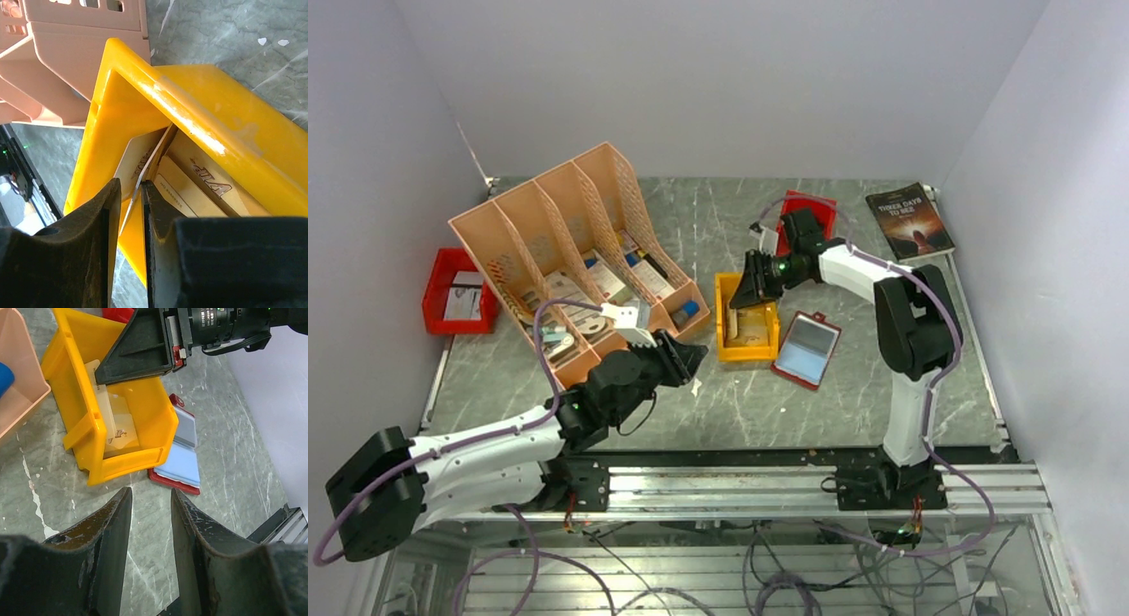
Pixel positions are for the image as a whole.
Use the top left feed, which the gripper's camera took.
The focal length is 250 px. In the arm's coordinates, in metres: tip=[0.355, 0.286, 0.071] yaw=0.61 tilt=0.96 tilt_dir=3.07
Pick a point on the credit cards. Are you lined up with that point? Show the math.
Credit cards: at (184, 176)
Going straight down, the gripper lands at: (183, 162)
Gap right in the picture: about 0.003 m
Gap up in the picture: about -0.010 m
Picture right, in the arm's axes = (cos(yaw), sin(yaw)) = (cos(0.61), sin(0.61)) = (0.820, 0.573)
Picture up, in the arm's axes = (-sin(yaw), cos(yaw)) = (-0.573, 0.820)
Move = gap right * picture right + gap up * picture up = 0.003 * (0.820, 0.573) + (-0.010) * (-0.573, 0.820) = (0.008, -0.006) m
New position = tip + move = (0.355, 0.286) + (0.008, -0.006) = (0.363, 0.280) m
Distance to move = sqrt(0.008^2 + (-0.006)^2) = 0.010 m
Lined up (within 0.02 m)? 0.010 < 0.02, so yes
